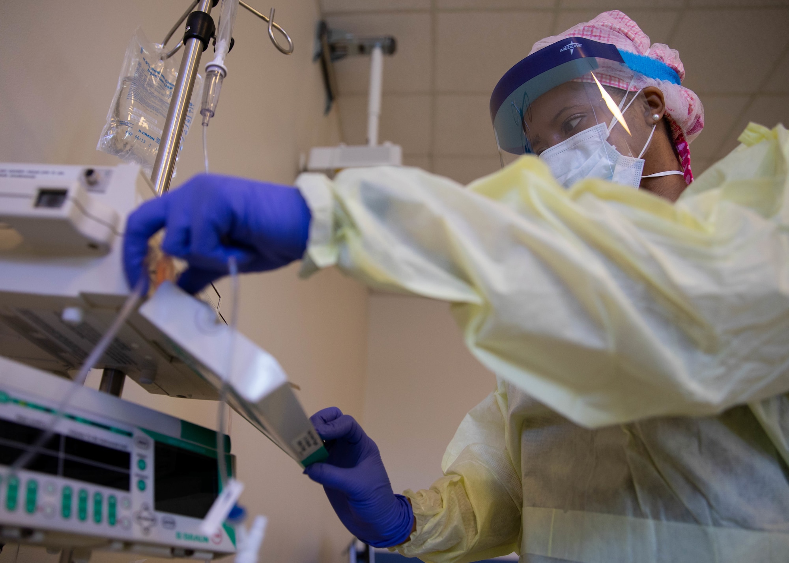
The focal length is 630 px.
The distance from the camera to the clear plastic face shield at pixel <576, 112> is 85 centimetres.
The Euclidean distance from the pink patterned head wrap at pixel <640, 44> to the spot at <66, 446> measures 88 centimetres.
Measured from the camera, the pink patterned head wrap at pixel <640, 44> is 91 centimetres away.
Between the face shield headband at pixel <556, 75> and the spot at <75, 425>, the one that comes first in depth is the spot at <75, 425>.
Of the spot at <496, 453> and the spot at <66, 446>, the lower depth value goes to the spot at <66, 446>.
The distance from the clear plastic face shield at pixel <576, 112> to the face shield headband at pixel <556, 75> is 6 centimetres.
